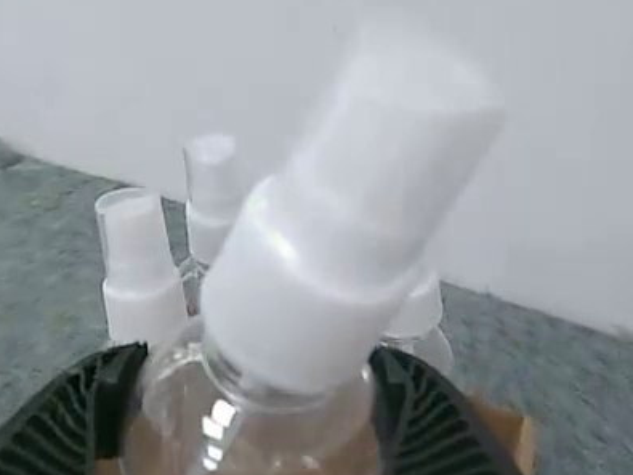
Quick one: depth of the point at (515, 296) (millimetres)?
499 millimetres
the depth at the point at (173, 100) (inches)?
20.2 inches
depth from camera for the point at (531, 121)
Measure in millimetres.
435 millimetres
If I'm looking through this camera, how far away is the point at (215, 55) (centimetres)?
48.1 centimetres
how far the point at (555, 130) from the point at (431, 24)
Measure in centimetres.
9.5 centimetres
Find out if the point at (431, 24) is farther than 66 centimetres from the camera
no
